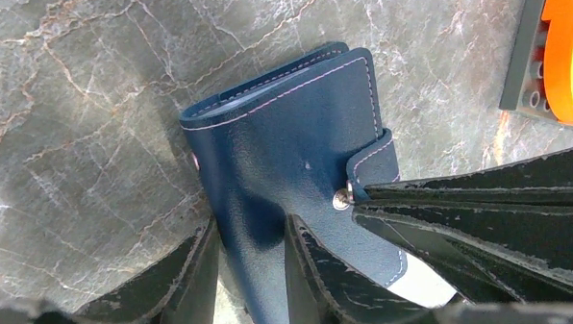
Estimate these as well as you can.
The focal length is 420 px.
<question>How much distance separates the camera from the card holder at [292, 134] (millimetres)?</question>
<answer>141</answer>
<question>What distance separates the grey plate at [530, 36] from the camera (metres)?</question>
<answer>0.232</answer>
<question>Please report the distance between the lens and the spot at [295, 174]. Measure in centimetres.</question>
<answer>14.6</answer>
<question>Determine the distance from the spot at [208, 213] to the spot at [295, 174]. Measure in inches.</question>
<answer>1.4</answer>
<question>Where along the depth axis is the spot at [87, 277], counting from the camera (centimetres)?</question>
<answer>12.8</answer>
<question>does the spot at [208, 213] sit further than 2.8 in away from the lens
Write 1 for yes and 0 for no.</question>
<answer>1</answer>
